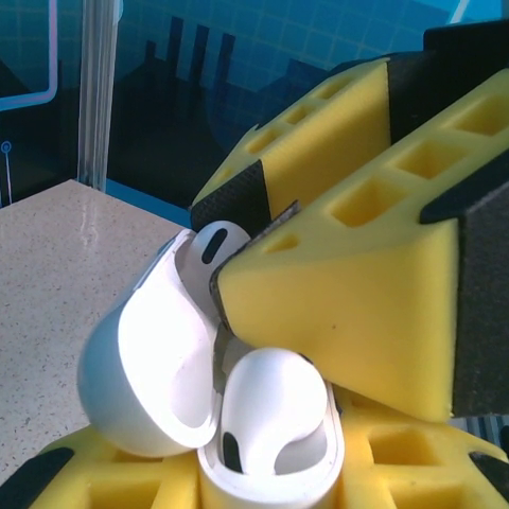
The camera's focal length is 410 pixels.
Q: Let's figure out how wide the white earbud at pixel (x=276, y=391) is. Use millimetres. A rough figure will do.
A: 15
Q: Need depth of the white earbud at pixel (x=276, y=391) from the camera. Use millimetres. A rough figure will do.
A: 59
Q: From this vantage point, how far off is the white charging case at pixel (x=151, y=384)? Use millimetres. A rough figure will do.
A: 58
